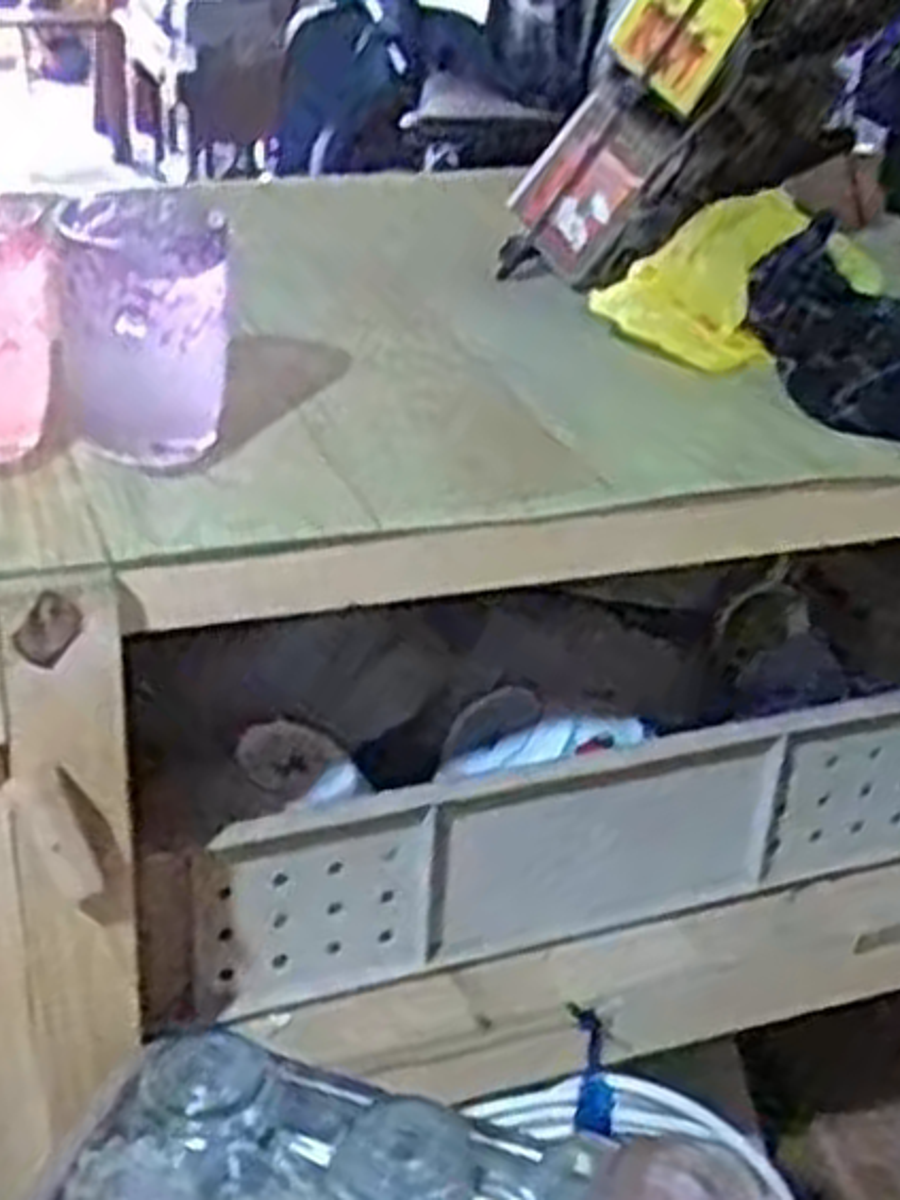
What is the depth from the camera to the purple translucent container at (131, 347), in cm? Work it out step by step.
Edge pixels: (141, 188), (146, 469)
Actual size parallel to the image plane ~ 13.3 cm
Apparent size = sqrt((146 - 141)**2 + (469 - 188)**2) = 281 px
Focal length ~ 1630 px
Distance from the camera = focal length * actual size / apparent size = 1630 * 13.3 / 281 = 77.1 cm
